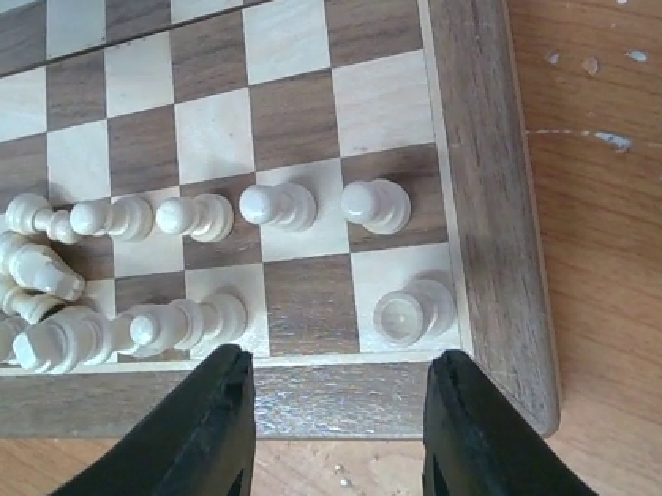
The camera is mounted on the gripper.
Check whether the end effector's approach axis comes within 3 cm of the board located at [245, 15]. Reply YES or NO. NO
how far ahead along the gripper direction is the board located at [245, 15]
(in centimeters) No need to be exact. 14 cm
